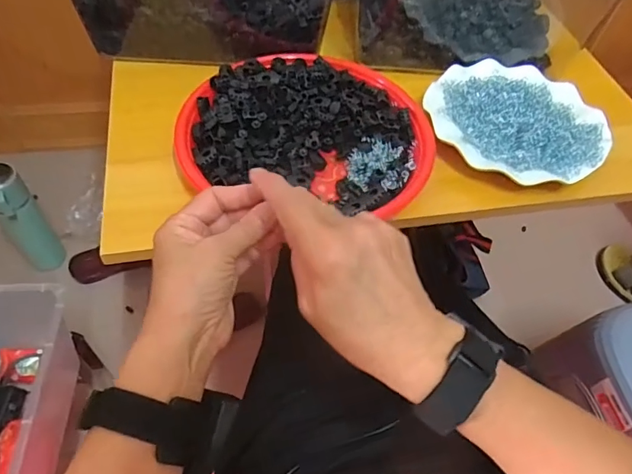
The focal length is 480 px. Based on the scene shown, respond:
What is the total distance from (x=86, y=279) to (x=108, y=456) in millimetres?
776

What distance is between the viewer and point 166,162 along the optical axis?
45.5 cm

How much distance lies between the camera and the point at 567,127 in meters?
0.487

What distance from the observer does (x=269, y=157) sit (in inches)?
17.32

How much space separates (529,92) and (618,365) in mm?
357

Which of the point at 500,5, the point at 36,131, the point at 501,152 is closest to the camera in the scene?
the point at 501,152

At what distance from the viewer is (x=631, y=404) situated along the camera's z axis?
57.1cm

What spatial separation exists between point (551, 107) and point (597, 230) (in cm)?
78.9

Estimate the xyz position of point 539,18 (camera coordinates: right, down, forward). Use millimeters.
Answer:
(288, -282, 614)

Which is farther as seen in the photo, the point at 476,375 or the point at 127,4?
the point at 127,4

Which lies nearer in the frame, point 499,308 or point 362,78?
point 362,78

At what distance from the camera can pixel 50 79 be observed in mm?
1099

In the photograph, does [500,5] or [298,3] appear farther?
[500,5]

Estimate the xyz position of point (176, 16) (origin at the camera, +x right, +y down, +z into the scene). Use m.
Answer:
(-0.151, -0.238, 0.515)

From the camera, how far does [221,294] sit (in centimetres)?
30.0

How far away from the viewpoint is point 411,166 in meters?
0.452

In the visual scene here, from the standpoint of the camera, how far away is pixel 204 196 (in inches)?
13.23

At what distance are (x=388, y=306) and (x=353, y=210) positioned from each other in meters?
0.160

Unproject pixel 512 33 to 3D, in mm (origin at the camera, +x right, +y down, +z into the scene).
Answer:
(241, -250, 586)

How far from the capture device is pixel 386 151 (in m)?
0.467

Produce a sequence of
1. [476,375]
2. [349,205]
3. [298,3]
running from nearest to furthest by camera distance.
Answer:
[476,375], [349,205], [298,3]

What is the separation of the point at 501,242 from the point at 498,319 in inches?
8.09

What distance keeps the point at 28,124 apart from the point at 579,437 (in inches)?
49.14
